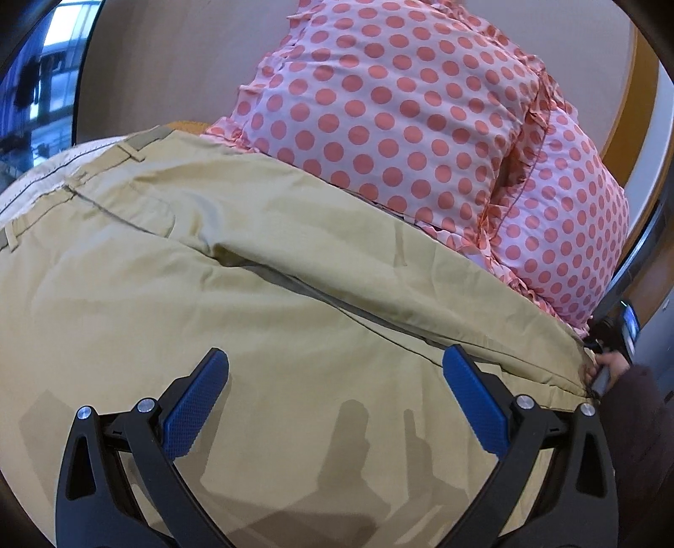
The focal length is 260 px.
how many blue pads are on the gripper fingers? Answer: Two
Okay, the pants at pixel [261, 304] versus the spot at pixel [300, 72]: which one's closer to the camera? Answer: the pants at pixel [261, 304]
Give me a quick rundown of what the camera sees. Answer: A pair of khaki pants is laid out flat across most of the view, with ruffled, spotted pillows behind it against a plain wall. The gripper's two black fingers with blue pads reach in from the bottom, casting shadows on the fabric. At the right edge, a hand is holding a dark device near the pants.
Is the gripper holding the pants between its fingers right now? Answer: No, the gripper fingers are open with nothing between them.
